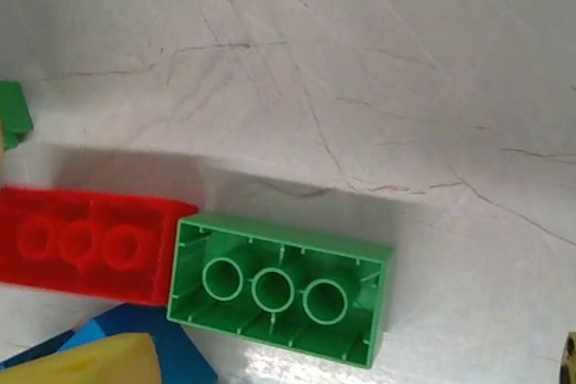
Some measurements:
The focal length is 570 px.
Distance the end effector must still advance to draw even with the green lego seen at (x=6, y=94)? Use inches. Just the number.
4.7

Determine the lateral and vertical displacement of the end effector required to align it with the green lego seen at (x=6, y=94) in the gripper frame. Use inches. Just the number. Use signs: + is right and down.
[-4.9, -0.1]

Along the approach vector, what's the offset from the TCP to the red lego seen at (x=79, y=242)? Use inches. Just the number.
3.1

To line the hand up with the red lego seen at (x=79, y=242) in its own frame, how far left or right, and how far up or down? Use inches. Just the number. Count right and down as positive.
[-3.5, 1.3]

